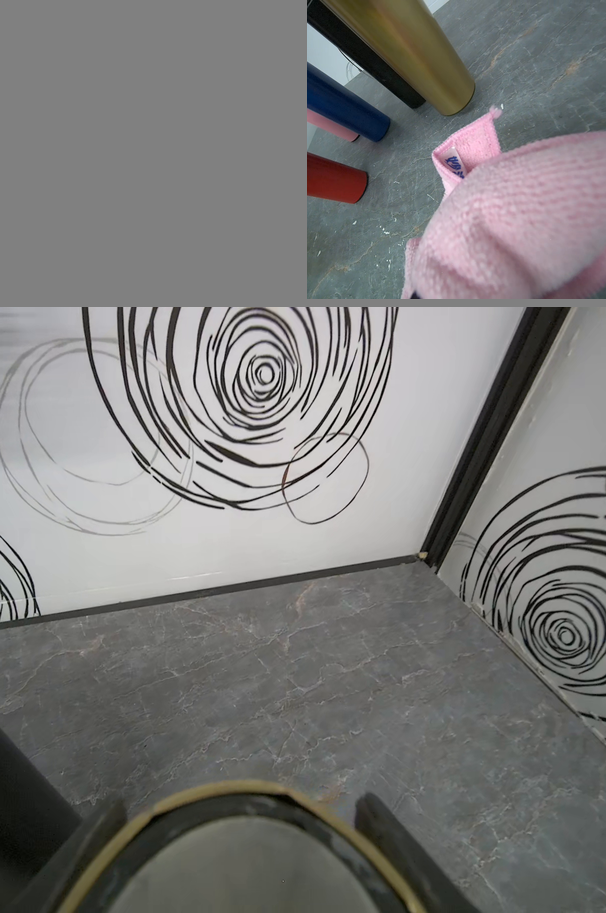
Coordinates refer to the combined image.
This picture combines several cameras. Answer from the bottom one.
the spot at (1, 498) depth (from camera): 325 mm
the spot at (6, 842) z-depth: 116 mm
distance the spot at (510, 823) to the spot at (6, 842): 367 mm
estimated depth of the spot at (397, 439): 478 mm
